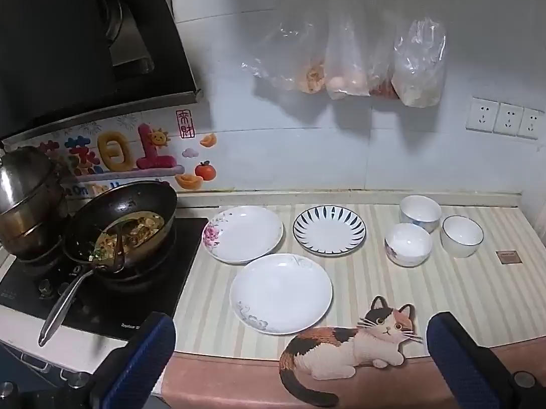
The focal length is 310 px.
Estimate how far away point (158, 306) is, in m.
0.615
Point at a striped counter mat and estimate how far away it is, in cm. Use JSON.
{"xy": [472, 294], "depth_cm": 62.0}
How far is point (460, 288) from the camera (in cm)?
63.8
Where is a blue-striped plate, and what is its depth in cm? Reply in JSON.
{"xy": [329, 229], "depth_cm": 79.7}
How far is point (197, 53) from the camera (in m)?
0.602
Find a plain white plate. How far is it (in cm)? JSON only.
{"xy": [280, 293], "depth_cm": 65.4}
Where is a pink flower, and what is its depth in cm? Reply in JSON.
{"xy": [211, 234], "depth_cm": 78.1}
